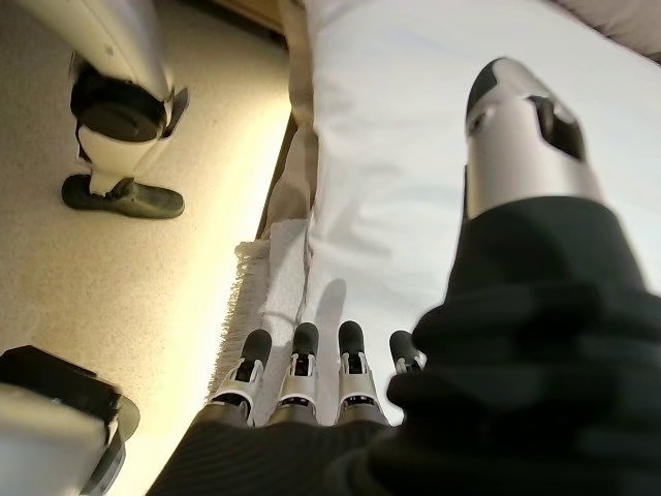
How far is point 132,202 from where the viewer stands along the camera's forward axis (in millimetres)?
507

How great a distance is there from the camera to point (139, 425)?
41.6 centimetres

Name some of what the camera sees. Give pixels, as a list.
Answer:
- white cloth [392, 155]

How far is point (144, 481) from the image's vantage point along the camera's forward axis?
1.293 ft
